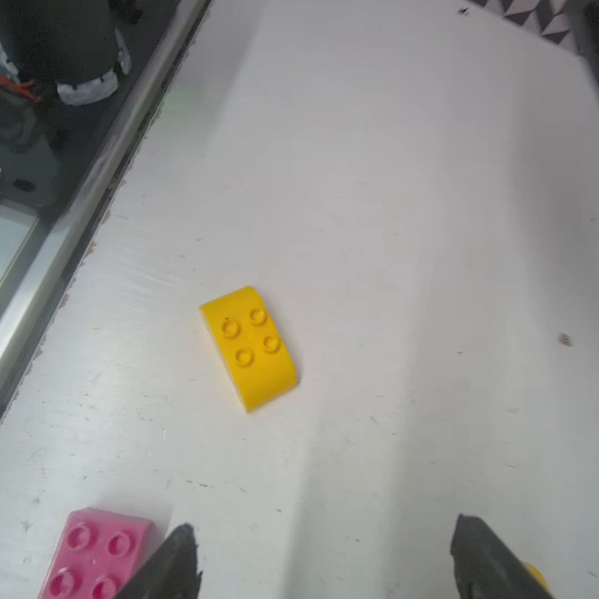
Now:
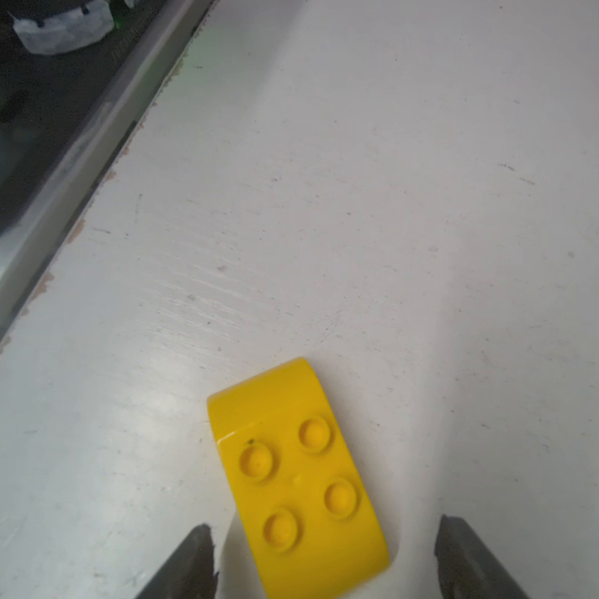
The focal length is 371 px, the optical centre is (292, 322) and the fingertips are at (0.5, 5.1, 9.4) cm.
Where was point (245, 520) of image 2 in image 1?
[226, 352]
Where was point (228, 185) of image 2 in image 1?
[197, 190]
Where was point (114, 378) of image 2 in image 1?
[140, 301]
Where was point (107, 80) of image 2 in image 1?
[112, 120]
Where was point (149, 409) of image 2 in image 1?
[162, 318]
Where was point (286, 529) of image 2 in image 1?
[246, 356]
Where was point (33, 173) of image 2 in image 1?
[74, 180]
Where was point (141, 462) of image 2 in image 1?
[160, 344]
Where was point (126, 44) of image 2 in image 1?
[123, 97]
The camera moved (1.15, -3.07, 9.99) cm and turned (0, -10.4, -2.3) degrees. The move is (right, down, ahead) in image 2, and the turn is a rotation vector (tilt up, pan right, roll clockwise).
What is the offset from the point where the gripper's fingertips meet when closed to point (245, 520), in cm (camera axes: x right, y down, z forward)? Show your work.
In image 1: (226, 352)
Lens distortion: small
Corrected for the turn = (226, 352) rotated by (0, 10.4, 2.3) degrees = (293, 350)
Shift in y = 350 - 520 = -170 px
Pixels from centre = 350 - 322 = 28 px
Depth = (focal length × move down - pixels from centre × move ahead) / shift = (371 × (-3.07) - 28 × 9.99) / (-170) = (-1138.97 - 279.72) / (-170) = -1418.69 / (-170) = 8.3 cm
Right of the camera ≈ -1.1 cm
Down from the camera ≈ 4.2 cm
From the fingertips = (right, down, depth) - fingertips = (-1.1, 4.2, 8.3) - (0.5, 5.1, 9.4) = (-1.6, -0.9, -1.1) cm
Is that point where the fingertips would close? maybe
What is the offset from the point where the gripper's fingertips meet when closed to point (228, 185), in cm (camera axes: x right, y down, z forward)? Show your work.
In image 1: (197, 190)
Lens distortion: small
Corrected for the turn = (197, 190) rotated by (0, 10.4, 2.3) degrees = (271, 191)
Shift in x = 271 - 228 = 43 px
Pixels from centre = 271 - 292 = -21 px
Depth = (focal length × move right - pixels from centre × move ahead) / shift = (371 × 1.15 - (-21) × 9.99) / 43 = (426.65 - (-209.79)) / 43 = 636.44 / 43 = 14.8 cm
Right of the camera ≈ -2.5 cm
Down from the camera ≈ -5.1 cm
From the fingertips = (right, down, depth) - fingertips = (-2.5, -5.1, 14.8) - (0.5, 5.1, 9.4) = (-3.0, -10.2, 5.4) cm
Is that point where the fingertips would close? no
